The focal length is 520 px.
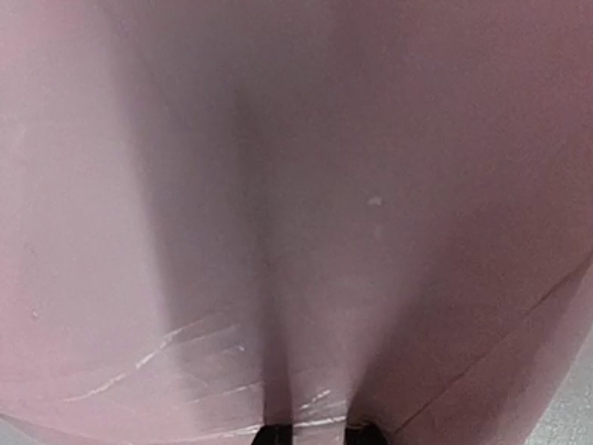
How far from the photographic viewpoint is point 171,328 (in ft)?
0.32

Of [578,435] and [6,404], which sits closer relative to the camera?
[578,435]

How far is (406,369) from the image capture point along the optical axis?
8.2 cm

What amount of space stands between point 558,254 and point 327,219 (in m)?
0.03

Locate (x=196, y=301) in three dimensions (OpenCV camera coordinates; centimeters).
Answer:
(-1.8, 1.4, 9.2)

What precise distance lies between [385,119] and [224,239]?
33 mm

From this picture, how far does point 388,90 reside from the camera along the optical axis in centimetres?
6.4

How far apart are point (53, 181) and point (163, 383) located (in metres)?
0.05

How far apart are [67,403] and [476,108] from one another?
13.5 cm

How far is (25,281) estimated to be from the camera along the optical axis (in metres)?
0.12

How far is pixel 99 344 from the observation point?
4.45 inches

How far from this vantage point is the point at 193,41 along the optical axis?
0.232 ft

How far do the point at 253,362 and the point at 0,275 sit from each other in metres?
0.08

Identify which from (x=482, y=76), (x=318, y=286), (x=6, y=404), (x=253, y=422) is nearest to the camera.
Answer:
(x=482, y=76)

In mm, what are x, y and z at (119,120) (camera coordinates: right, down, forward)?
(-29, -16, 82)

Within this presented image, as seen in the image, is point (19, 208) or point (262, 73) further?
point (19, 208)

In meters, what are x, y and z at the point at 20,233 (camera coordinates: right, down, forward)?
(-0.063, 0.003, 0.109)

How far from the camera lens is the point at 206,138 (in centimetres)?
7.7

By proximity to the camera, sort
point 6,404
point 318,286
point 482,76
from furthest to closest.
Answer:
point 6,404 > point 318,286 > point 482,76

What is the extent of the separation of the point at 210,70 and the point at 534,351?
0.211 ft

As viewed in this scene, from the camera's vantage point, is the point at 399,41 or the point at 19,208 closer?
the point at 399,41

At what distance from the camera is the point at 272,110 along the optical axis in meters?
0.07

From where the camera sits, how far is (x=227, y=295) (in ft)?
0.29
